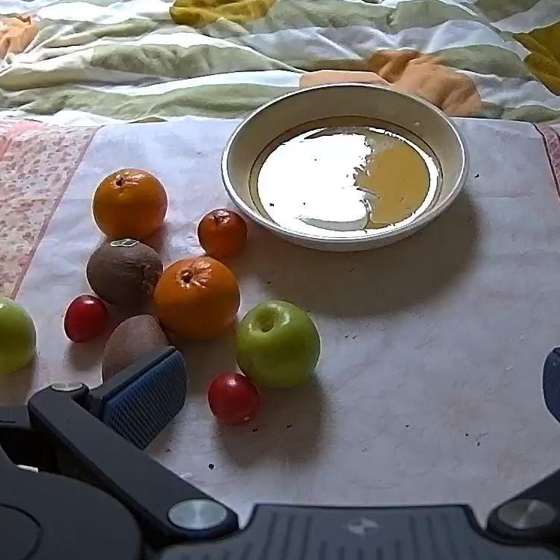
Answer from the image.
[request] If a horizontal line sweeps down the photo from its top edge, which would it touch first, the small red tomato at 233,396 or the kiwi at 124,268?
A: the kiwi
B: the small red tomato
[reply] A: the kiwi
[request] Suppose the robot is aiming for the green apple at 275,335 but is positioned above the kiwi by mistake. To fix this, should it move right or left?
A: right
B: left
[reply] A: right
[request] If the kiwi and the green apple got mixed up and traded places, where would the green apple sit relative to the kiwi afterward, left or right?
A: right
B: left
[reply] B: left
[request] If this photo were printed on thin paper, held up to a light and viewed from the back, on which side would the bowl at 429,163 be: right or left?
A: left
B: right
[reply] A: left
